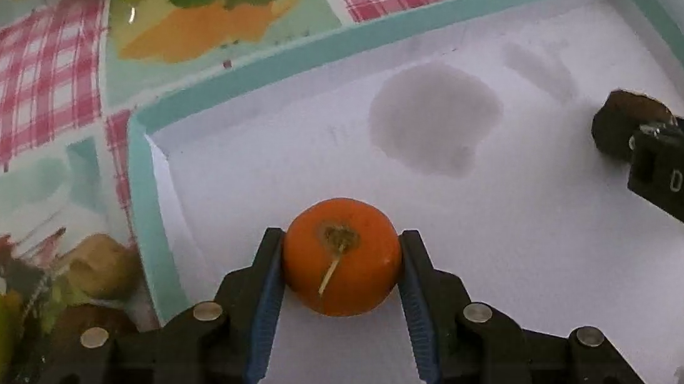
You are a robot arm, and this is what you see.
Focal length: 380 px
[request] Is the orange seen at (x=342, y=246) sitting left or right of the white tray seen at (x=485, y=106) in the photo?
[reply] left
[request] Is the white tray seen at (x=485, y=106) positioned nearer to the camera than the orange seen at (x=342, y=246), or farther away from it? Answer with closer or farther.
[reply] farther
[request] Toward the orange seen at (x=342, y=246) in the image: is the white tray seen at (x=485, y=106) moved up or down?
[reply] down
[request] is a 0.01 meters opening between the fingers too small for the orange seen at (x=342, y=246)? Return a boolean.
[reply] True
